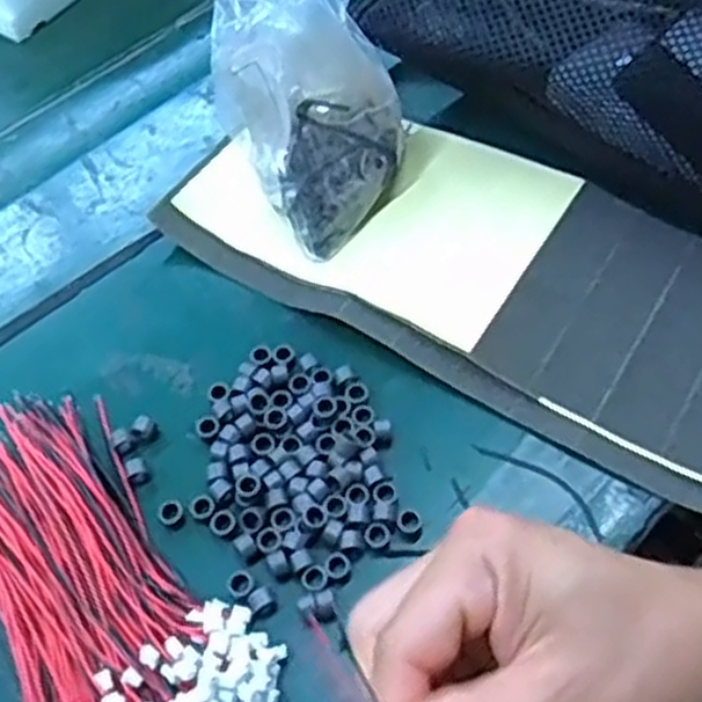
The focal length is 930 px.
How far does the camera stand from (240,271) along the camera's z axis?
1.519 ft

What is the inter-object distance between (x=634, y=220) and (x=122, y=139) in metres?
0.284

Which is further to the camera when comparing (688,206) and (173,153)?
(173,153)

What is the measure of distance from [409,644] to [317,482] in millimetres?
134

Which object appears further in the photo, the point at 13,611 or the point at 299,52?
the point at 299,52

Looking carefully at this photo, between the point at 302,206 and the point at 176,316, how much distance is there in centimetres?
8.2

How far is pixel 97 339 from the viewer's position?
1.474ft

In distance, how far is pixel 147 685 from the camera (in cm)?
34.1

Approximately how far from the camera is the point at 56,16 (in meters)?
0.583

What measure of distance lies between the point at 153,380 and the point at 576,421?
19.1 centimetres

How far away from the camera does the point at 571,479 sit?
1.299 ft

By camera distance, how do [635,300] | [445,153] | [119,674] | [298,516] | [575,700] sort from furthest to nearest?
[445,153] > [635,300] > [298,516] > [119,674] > [575,700]

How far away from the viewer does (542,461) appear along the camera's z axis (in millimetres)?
400

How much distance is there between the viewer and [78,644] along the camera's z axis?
0.354m

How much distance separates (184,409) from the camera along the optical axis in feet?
1.395

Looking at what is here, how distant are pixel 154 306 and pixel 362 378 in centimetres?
11.4

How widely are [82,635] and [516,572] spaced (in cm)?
17.6

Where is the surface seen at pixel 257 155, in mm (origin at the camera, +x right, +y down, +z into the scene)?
(-46, -97, 451)

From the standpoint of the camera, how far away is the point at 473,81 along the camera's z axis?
18.35 inches

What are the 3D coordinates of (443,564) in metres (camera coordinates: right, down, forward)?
(0.027, 0.061, 0.278)

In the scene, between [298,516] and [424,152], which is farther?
[424,152]

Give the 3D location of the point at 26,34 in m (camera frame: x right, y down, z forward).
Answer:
(-0.208, -0.203, 0.573)

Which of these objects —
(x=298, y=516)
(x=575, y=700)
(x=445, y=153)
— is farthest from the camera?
(x=445, y=153)
